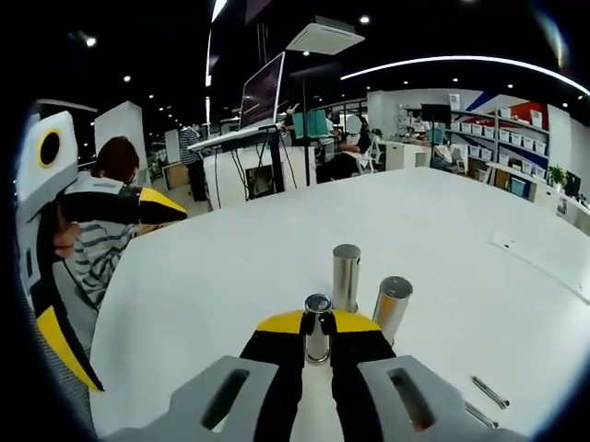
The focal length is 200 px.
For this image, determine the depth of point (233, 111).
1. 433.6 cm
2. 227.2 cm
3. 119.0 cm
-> 1.
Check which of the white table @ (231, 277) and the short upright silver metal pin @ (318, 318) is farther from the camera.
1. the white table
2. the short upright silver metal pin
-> 1.
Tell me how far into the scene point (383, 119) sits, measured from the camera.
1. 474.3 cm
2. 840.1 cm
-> 1.
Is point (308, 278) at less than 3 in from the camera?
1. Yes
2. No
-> 2.
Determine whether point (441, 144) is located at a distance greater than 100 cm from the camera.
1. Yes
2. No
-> 1.
